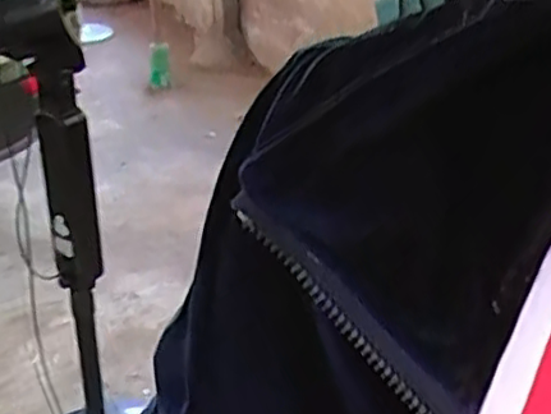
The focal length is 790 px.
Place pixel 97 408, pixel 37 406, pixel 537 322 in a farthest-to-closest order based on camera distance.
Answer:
pixel 37 406, pixel 97 408, pixel 537 322

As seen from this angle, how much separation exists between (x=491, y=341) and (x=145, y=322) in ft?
7.453

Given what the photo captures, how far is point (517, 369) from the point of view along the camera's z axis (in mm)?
171

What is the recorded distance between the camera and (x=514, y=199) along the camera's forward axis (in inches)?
7.01

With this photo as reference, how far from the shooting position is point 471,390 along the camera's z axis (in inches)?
7.01

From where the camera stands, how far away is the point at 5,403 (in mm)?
2035

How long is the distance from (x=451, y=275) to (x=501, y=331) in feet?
0.054

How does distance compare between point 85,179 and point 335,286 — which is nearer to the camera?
point 335,286

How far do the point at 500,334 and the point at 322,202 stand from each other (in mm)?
49

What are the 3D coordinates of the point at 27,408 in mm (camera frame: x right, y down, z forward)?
(-633, 514, 2046)

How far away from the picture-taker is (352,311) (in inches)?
7.52

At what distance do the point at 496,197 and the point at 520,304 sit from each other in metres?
0.025

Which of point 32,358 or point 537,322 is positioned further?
point 32,358

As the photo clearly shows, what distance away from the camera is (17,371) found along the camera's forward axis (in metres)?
2.132

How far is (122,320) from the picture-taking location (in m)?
2.325

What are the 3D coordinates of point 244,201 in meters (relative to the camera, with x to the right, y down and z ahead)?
(-0.007, -0.001, 0.185)

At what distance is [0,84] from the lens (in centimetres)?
222.0

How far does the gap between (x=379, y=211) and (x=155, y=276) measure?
259.6 cm

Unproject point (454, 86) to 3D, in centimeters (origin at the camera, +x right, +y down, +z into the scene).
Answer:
(4.3, -2.9, 19.0)

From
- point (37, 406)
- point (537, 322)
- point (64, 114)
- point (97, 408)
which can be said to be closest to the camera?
point (537, 322)

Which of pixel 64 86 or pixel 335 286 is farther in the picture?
pixel 64 86

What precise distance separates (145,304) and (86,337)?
0.891 metres

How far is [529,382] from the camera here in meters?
0.169
